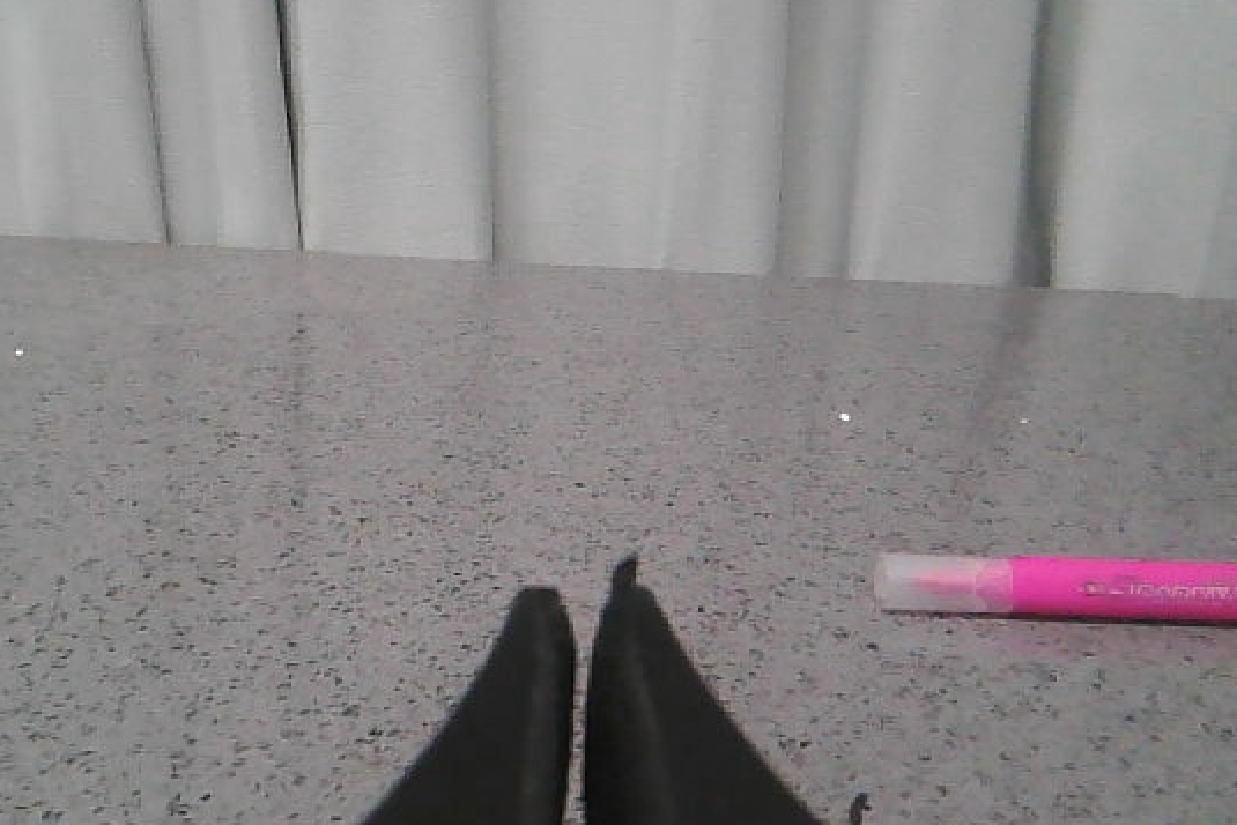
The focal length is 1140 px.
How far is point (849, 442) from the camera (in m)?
0.422
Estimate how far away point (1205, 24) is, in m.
0.589
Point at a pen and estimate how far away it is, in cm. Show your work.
Location: (1108, 590)
Opposite edges: (1099, 619), (1101, 557)
Size in pixels = √((1101 - 1099)² + (619 - 557)²) = 62 px
True size ≈ 1.7 cm
Depth = focal length · true size / size in pixels = 1140 · 1.7 / 62 = 31.3 cm
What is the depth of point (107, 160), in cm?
62.0
